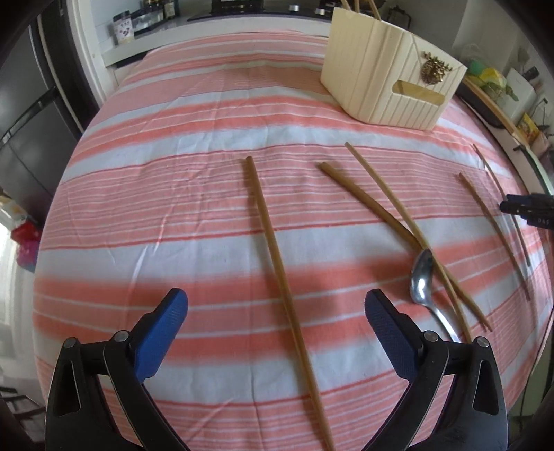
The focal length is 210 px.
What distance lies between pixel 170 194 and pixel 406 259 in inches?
7.44

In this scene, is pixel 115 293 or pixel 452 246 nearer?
pixel 115 293

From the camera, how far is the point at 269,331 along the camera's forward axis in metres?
0.115

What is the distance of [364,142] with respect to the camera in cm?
19.2

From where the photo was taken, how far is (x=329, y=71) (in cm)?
22.0

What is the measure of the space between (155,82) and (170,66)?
7.2 cm

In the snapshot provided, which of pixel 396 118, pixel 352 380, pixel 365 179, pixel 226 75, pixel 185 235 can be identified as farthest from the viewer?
pixel 226 75

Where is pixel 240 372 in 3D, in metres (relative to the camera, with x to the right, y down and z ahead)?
(-0.020, 0.083, 0.103)

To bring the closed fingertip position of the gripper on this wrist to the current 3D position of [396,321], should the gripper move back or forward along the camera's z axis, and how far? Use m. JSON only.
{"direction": "back", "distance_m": 0.056}

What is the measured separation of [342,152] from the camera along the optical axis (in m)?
0.183

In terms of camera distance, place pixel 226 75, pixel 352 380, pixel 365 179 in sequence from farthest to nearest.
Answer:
pixel 226 75, pixel 365 179, pixel 352 380

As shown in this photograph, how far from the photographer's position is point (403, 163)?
0.184 meters

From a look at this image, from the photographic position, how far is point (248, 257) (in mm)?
135

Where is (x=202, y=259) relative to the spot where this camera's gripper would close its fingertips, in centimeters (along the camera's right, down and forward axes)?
(-4.7, -1.6, 0.1)

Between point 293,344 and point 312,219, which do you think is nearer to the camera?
point 293,344

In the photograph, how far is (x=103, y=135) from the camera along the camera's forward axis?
18.3 centimetres

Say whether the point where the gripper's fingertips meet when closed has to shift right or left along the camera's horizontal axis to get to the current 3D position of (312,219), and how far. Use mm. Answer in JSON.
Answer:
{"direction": "right", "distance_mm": 27}

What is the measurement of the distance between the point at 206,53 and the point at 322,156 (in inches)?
13.71

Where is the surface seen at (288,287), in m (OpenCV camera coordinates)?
(0.008, 0.035, 0.128)

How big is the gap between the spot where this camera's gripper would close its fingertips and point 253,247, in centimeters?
2.8

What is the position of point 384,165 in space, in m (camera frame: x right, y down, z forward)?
(0.106, -0.062, 0.181)

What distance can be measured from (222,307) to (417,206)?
0.590 ft

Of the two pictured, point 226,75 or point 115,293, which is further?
point 226,75

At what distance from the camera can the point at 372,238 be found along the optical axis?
0.479 ft

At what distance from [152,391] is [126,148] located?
217 millimetres

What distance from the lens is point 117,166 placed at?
0.162 m

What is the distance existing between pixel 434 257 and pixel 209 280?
0.561 ft
